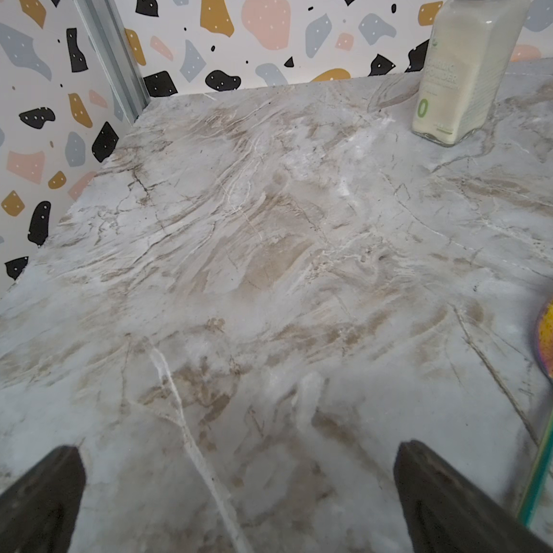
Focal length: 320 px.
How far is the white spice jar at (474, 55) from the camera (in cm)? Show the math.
True span ≈ 5.6 cm
Endpoints: (429, 39), (506, 68)
Span in the image = √((506 - 429)² + (68 - 39)²) = 82 px
Distance from the camera = focal length · true span / span in the image = 320 · 5.6 / 82 = 21.9 cm
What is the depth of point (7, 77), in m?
0.31
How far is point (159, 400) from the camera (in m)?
0.18
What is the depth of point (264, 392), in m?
0.17
